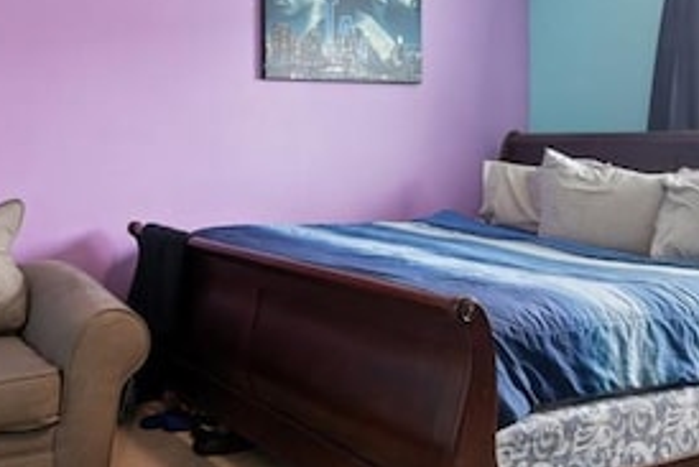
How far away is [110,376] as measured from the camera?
2.40m

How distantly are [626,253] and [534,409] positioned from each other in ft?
4.91

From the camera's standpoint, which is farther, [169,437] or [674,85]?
[674,85]

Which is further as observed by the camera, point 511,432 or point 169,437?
point 169,437

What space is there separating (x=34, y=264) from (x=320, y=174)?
1596mm

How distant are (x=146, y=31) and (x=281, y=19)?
71 cm

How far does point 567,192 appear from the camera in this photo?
370cm

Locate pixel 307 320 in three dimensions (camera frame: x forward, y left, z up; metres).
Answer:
(2.45, 0.14, -0.26)

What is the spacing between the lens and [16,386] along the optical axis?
2.23 m

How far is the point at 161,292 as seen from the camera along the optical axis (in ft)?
10.4

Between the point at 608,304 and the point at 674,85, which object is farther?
the point at 674,85

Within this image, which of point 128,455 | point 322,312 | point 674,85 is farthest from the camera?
point 674,85

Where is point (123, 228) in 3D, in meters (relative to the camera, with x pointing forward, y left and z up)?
(3.46, 1.02, 0.02)

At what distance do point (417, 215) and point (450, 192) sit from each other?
264 millimetres

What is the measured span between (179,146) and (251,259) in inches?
43.4

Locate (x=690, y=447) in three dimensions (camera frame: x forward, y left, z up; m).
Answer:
(2.44, -0.90, -0.57)

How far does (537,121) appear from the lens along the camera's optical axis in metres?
4.84

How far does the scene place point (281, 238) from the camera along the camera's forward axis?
10.4 feet

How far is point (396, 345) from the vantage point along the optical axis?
2.11 metres

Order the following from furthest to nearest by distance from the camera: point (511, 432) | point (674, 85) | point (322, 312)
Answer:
point (674, 85)
point (322, 312)
point (511, 432)

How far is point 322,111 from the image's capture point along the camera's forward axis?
4.04 m

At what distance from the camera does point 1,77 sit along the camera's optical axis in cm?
306

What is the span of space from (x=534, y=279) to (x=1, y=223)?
190cm
